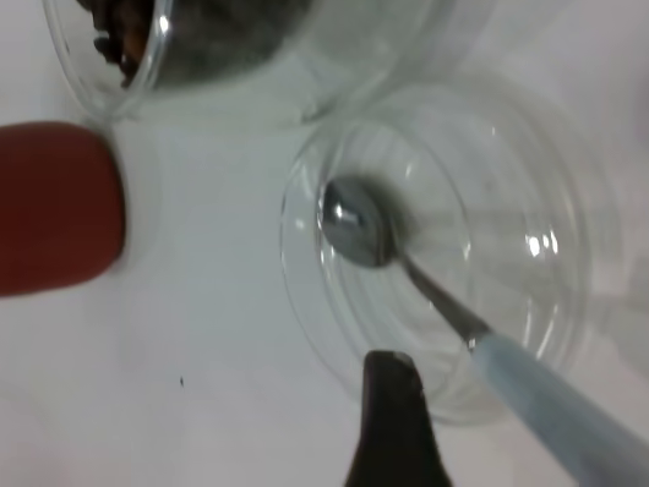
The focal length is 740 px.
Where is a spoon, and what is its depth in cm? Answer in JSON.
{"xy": [361, 223], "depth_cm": 20.9}
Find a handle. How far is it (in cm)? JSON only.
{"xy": [512, 377], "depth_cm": 12.8}
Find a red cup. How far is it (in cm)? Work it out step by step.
Position in the image: (25, 200)
Edge pixels: (12, 126), (35, 290)
Size in the image = sqrt((35 - 12)**2 + (290 - 126)**2) = 166 px
True size ~ 8.5 cm
Distance from the camera = focal length * true size / size in the image = 740 * 8.5 / 166 = 37.9 cm
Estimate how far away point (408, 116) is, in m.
0.196
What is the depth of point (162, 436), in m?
0.387
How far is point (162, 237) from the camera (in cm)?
35.3
